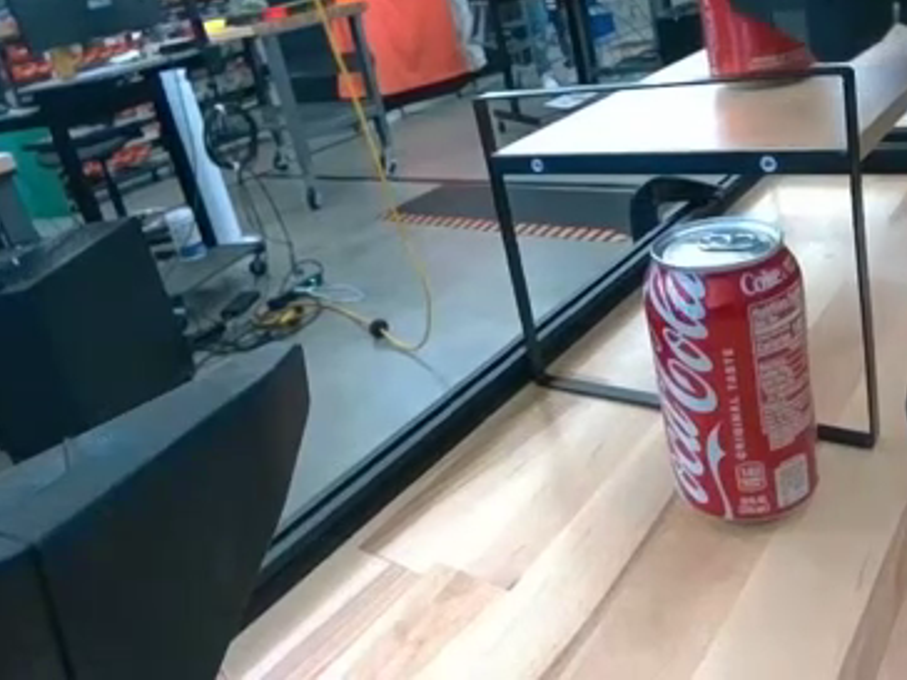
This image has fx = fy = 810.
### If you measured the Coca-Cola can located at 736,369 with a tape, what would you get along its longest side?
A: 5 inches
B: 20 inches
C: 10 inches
A

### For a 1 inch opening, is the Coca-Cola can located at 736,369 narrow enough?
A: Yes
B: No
B

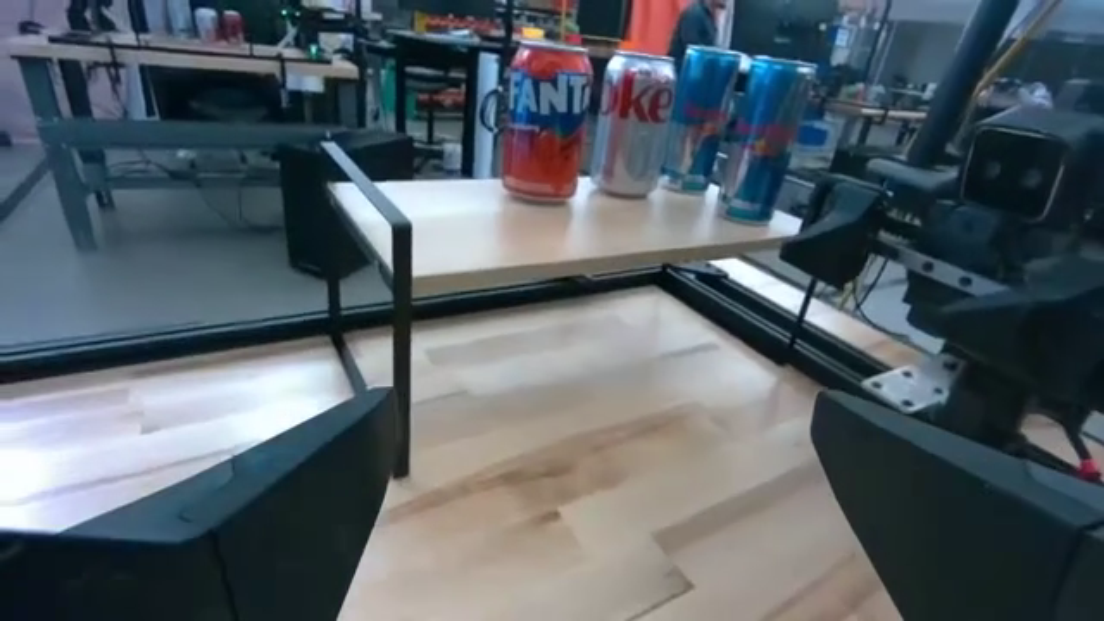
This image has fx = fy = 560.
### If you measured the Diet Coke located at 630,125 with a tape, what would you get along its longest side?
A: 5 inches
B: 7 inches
A

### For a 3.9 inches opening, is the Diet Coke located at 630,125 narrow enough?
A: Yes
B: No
A

